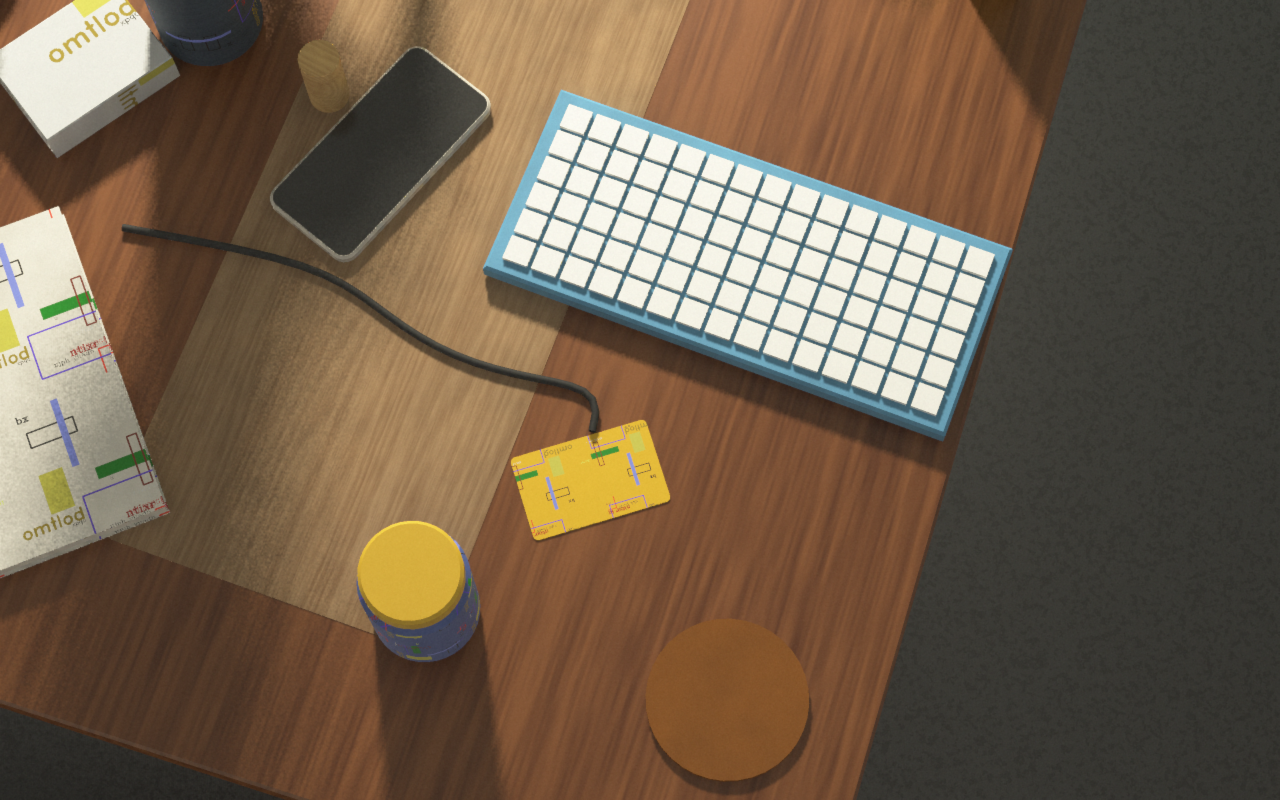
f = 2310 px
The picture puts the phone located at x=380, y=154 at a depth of five feet.
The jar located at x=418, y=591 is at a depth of four feet.
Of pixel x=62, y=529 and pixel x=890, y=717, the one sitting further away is pixel x=890, y=717.
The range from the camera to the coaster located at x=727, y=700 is four feet.
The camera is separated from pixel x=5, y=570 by five feet.
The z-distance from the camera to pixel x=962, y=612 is seven feet.
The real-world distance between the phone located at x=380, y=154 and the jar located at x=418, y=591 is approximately one foot.
